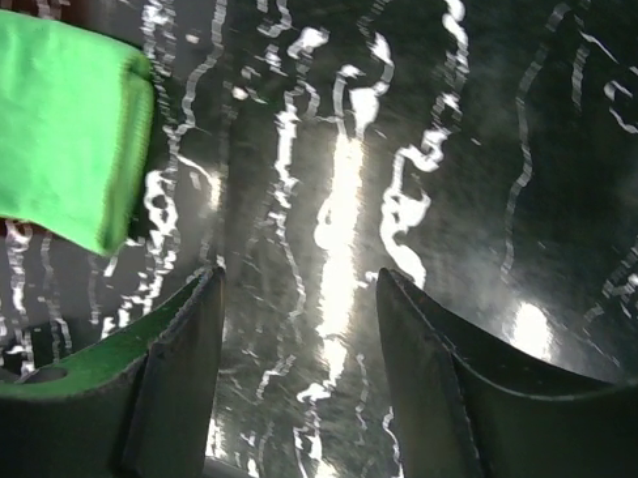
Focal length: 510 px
### Along the line the hand is pointing, how far ahead of the fingertips does the green towel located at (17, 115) lie?
A) 360 mm
B) 182 mm
B) 182 mm

### how far left or right do the fingers have to go to be in line with the green towel
A) 186 mm to the left
B) 186 mm to the right
A) 186 mm to the left

